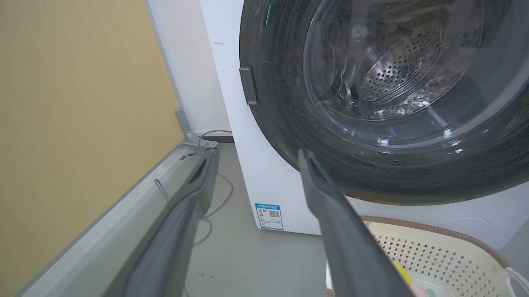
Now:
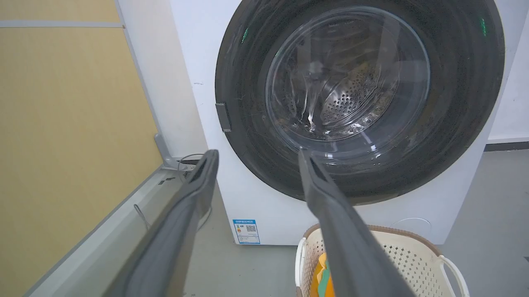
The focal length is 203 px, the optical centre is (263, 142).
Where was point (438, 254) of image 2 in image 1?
[504, 265]
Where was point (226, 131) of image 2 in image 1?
[251, 104]
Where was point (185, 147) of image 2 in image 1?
[207, 121]
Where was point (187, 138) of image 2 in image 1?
[209, 113]
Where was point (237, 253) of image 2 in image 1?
[258, 239]
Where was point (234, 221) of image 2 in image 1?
[256, 205]
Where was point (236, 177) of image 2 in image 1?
[261, 159]
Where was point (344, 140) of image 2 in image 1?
[399, 120]
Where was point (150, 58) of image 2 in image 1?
[168, 25]
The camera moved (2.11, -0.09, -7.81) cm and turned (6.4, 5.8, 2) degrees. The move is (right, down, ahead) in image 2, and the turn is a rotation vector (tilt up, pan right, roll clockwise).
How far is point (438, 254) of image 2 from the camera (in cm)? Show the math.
In image 1: (504, 265)
Lens distortion: too large to triangulate
Depth by eye: about 40.9 cm
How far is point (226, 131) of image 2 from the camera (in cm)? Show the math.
In image 1: (251, 104)
Lens distortion: small
Without the rotation = (251, 104) rotated by (-6.4, -5.8, -2) degrees = (230, 128)
Parallax in x = 230 - 226 = 4 px, too small to triangulate
Depth by eye: about 42.5 cm
